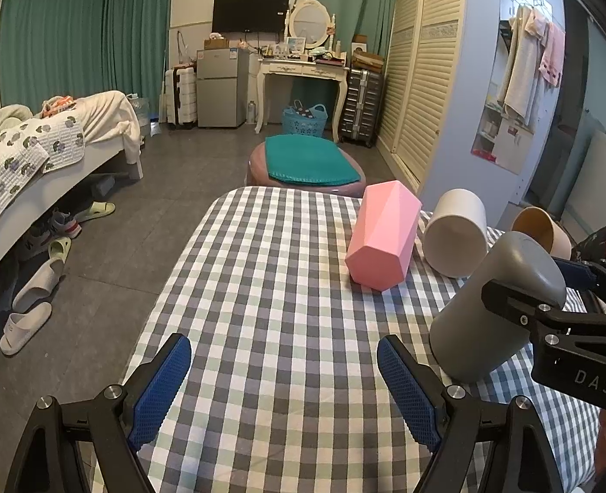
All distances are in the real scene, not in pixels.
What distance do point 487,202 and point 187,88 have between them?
2.550 metres

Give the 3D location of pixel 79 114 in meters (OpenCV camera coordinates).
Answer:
(-0.975, -0.626, 0.770)

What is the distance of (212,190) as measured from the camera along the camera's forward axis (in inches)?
53.06

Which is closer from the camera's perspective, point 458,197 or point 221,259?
point 221,259

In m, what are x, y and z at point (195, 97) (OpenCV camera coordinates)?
(-0.993, -1.454, 2.122)

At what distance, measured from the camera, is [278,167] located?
0.512m

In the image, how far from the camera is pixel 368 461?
0.115 metres

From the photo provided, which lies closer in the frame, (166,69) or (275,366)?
(275,366)

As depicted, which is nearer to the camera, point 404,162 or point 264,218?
point 264,218

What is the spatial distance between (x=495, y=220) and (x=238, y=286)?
66.89 inches

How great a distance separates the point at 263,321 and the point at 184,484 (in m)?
0.127

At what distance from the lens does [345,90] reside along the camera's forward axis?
76.98 inches

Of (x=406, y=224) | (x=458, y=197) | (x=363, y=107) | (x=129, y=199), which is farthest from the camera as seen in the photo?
(x=363, y=107)

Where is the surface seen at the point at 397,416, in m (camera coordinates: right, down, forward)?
(0.063, 0.106, 0.138)

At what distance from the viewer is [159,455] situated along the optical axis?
0.099m

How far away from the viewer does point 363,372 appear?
6.42 inches

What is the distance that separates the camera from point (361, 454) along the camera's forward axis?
0.388 feet

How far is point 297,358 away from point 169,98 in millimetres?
2772

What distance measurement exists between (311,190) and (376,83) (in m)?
2.013

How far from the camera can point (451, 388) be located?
70 millimetres

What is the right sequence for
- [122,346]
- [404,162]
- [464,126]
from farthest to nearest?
[404,162], [464,126], [122,346]

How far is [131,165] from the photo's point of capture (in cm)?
131.1

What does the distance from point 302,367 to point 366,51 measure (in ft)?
9.033
